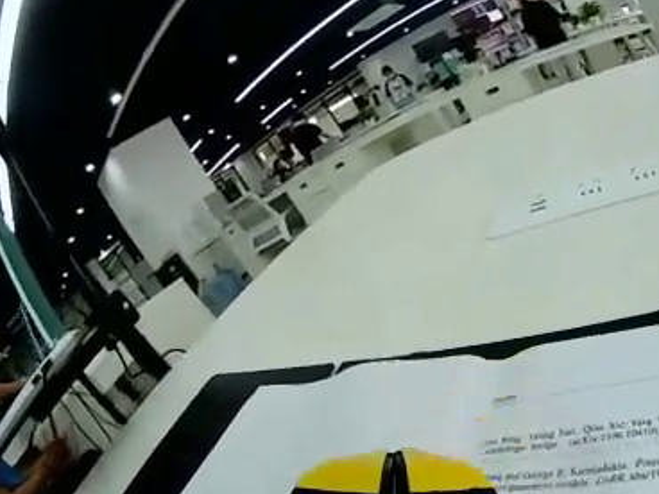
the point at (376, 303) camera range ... 269 mm
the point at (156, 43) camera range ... 2900 mm
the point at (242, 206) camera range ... 3235 mm
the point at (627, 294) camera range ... 123 mm
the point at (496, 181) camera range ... 343 mm
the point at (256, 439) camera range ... 202 mm
